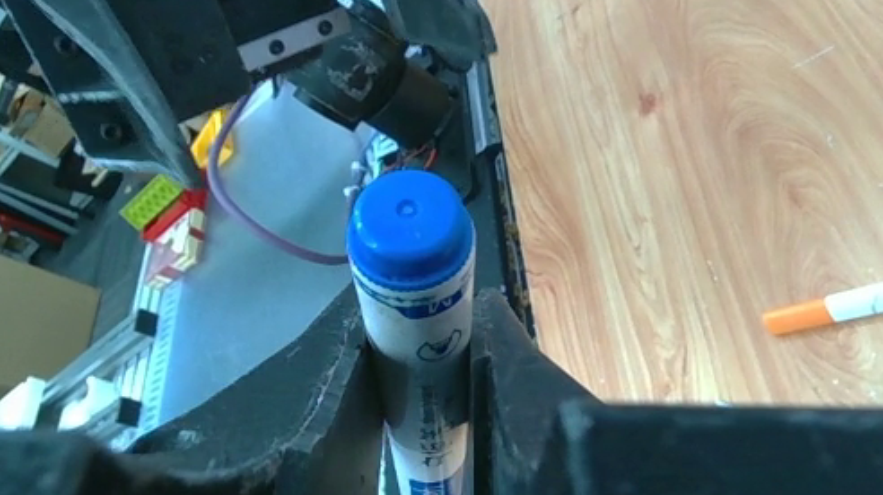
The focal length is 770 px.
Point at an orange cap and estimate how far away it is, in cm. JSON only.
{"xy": [806, 316], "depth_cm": 35.0}
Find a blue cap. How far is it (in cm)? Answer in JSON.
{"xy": [411, 235], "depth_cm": 8.8}
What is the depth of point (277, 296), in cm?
72.2
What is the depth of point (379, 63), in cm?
55.3
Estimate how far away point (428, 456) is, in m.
0.129
